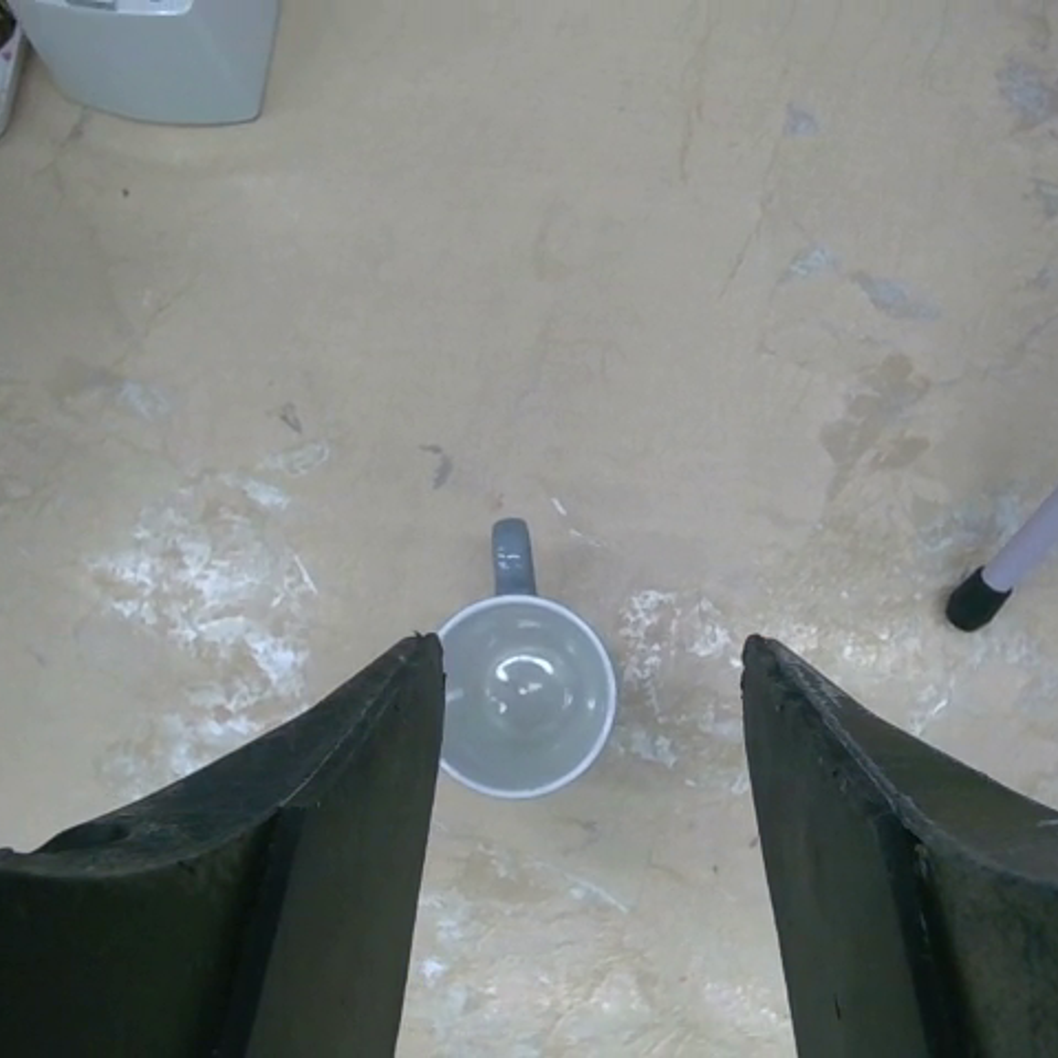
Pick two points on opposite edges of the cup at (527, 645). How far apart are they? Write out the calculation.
Real size ≈ 9.8 cm
Endpoints: (525, 523), (530, 796)
Size in pixels = √((530 - 525)² + (796 - 523)²) = 273 px
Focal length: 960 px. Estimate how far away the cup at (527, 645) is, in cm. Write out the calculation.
Depth = focal length × real size / size in pixels = 960 × 9.8 / 273 = 34.5 cm
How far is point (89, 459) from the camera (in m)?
0.42
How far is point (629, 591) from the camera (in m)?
0.42
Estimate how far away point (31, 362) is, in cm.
42.5
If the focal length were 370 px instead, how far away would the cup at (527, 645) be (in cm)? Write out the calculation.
Depth = focal length × real size / size in pixels = 370 × 9.8 / 273 = 13.3 cm
